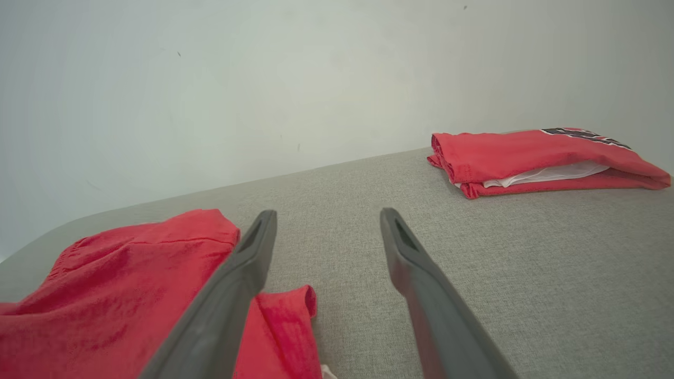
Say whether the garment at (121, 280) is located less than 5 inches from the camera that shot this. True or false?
False.

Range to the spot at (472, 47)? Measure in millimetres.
531 millimetres.

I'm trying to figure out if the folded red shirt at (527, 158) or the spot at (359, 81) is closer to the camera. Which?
That's the folded red shirt at (527, 158).

